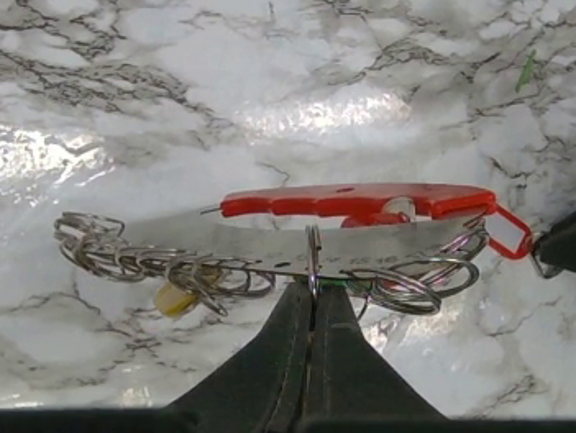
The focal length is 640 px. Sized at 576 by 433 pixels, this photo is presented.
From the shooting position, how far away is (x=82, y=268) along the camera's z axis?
287 mm

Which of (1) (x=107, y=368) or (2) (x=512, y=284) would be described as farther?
(2) (x=512, y=284)

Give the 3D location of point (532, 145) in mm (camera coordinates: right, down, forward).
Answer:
(141, -41, 358)

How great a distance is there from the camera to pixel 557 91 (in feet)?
1.19

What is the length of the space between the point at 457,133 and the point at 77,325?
21.3 cm

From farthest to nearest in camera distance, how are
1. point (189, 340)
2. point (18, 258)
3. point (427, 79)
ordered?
point (427, 79) → point (189, 340) → point (18, 258)

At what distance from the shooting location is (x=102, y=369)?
296mm

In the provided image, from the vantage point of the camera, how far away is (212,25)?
30.6cm

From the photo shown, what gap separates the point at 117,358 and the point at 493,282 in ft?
0.66

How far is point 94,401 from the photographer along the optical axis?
11.61 inches

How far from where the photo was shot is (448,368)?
13.63 inches

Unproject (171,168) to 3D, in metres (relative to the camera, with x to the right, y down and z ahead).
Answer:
(-0.053, -0.022, 0.302)

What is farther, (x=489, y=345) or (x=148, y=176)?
(x=489, y=345)

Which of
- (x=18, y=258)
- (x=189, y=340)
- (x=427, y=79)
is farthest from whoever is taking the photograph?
(x=427, y=79)

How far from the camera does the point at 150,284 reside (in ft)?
0.98

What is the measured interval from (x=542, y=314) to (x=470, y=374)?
5.8 cm

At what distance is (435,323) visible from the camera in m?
0.34

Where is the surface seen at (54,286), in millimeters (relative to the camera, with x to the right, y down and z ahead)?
(-101, 30, 289)

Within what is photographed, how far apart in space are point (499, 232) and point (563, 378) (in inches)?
3.93

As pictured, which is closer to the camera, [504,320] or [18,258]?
[18,258]

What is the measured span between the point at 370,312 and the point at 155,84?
0.15m

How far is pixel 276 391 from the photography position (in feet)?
0.28

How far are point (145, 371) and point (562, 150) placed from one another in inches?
10.21
